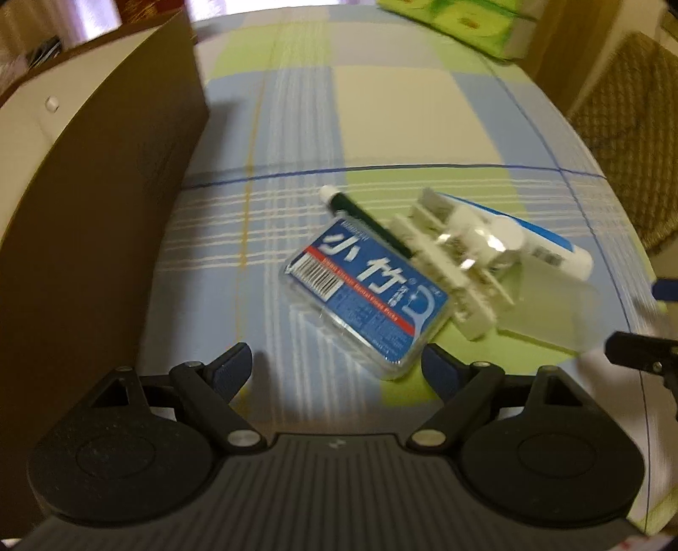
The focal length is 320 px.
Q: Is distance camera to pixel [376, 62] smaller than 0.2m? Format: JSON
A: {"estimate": false}
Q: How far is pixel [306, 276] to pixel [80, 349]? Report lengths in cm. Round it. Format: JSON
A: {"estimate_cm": 12}
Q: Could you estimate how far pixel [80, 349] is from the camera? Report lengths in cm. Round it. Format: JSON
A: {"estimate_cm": 11}
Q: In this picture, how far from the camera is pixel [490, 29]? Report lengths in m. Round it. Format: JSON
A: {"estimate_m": 0.31}
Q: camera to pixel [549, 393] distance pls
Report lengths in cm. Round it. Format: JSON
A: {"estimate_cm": 8}
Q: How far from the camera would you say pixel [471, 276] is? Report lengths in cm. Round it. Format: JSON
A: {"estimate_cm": 16}
